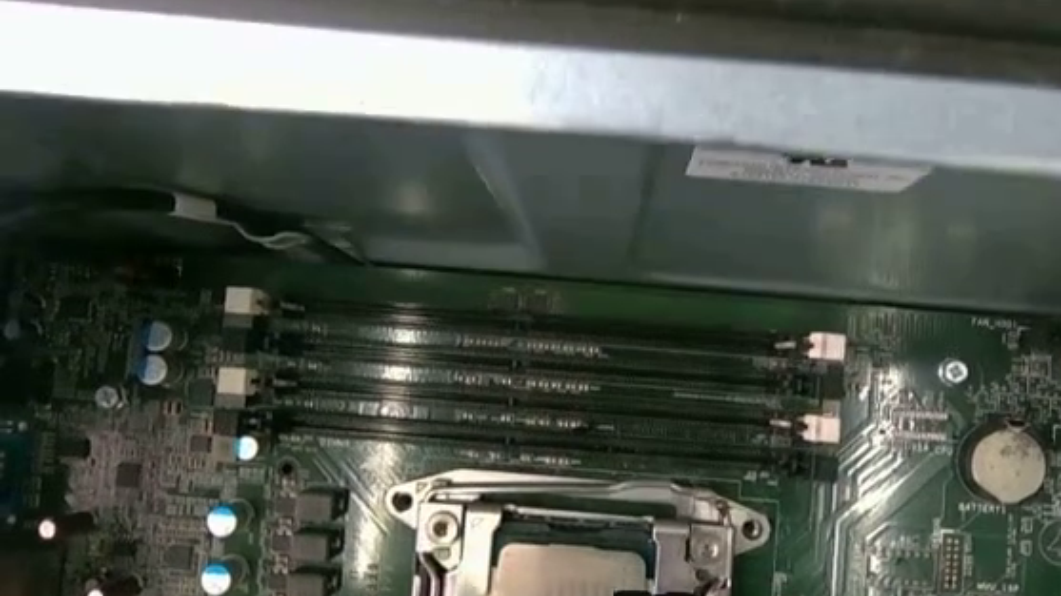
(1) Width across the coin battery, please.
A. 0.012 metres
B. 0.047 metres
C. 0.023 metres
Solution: C
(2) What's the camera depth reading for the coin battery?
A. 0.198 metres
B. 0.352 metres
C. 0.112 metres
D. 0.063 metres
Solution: A
